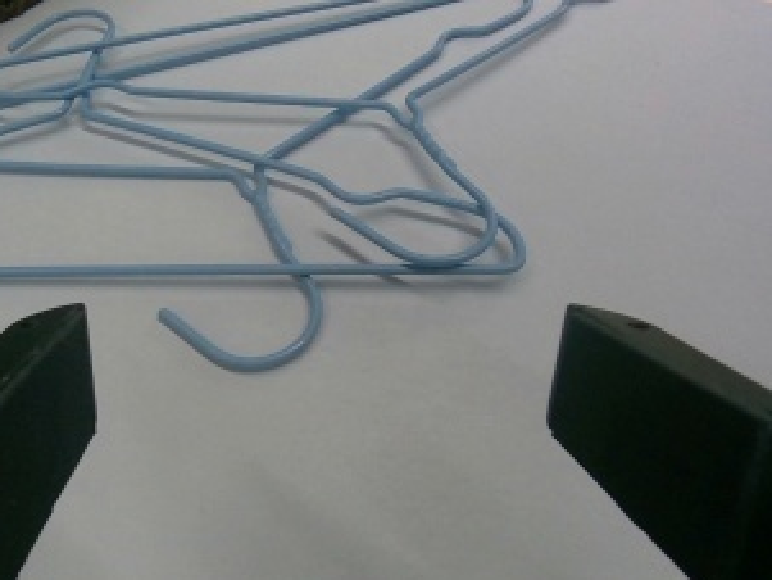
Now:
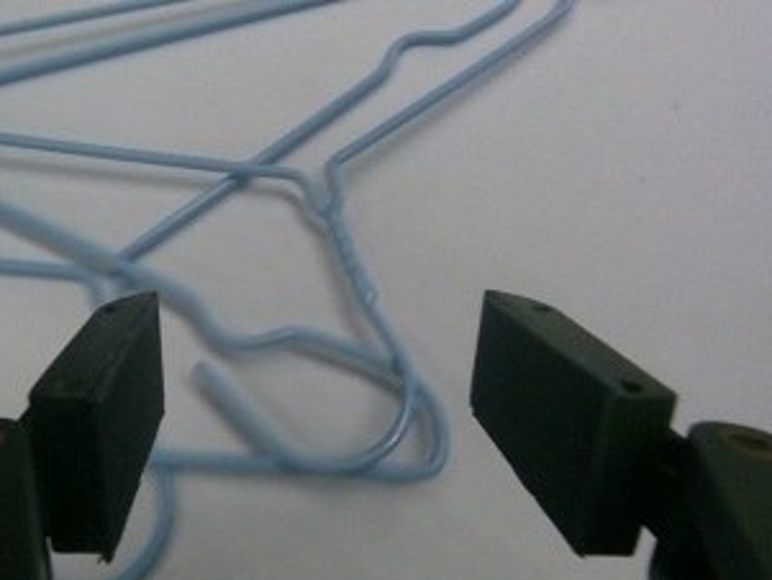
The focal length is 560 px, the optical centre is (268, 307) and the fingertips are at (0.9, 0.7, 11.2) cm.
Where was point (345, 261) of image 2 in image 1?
[429, 149]
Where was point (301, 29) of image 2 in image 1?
[371, 30]
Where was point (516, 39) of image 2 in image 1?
[531, 26]
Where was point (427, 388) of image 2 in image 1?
[504, 219]
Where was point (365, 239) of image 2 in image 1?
[440, 140]
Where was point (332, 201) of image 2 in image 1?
[414, 117]
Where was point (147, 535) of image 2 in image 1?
[302, 323]
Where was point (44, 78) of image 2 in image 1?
[188, 63]
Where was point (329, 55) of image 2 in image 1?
[395, 43]
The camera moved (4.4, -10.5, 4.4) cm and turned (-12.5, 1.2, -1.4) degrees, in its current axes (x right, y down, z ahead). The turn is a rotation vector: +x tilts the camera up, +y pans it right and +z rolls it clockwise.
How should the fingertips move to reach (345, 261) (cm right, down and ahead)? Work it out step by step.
Match in image 1: (429, 149)
Lens distortion: small
Without the rotation = (429, 149) rotated by (12.5, -1.2, 1.4) degrees = (436, 12)
Shift in y = 12 - 261 = -249 px
Pixels from centre = 12 - 307 = -295 px
Depth = (focal length * move down - pixels from centre * move ahead) / shift = (560 * (-10.5) - (-295) * 4.4) / (-249) = (-5880 - (-1298)) / (-249) = -4582 / (-249) = 18.4 cm
Right of the camera = (x - centre x) * depth / focal length = (345 - 268) * 18.4 / 560 = 2.5 cm
Down from the camera = (y - centre y) * depth / focal length = (261 - 307) * 18.4 / 560 = -1.5 cm
From the fingertips = (right, down, depth) - fingertips = (2.5, -1.5, 18.4) - (0.9, 0.7, 11.2) = (1.6, -2.2, 7.2) cm
Would the fingertips close on that exact spot? no
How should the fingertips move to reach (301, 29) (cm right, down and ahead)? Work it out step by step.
Match in image 1: (371, 30)
Lens distortion: small
Without the rotation = (371, 30) rotated by (12.5, -1.2, 1.4) degrees = (383, -139)
Shift in y = -139 - 29 = -168 px
Pixels from centre = -139 - 307 = -446 px
Depth = (focal length * move down - pixels from centre * move ahead) / shift = (560 * (-10.5) - (-446) * 4.4) / (-168) = (-5880 - (-1962.4)) / (-168) = -3917.6 / (-168) = 23.3 cm
Right of the camera = (x - centre x) * depth / focal length = (301 - 268) * 23.3 / 560 = 1.4 cm
Down from the camera = (y - centre y) * depth / focal length = (29 - 307) * 23.3 / 560 = -11.6 cm
From the fingertips = (right, down, depth) - fingertips = (1.4, -11.6, 23.3) - (0.9, 0.7, 11.2) = (0.5, -12.3, 12.1) cm
Would the fingertips close on that exact spot? no
